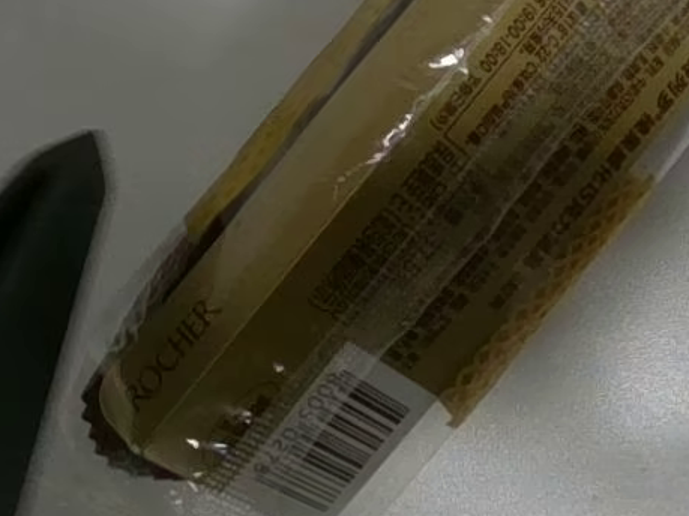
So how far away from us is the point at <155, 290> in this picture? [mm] 122
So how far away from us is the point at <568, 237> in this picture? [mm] 118
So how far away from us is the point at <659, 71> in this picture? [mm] 115
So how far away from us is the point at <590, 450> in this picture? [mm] 157
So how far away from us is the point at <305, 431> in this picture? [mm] 120
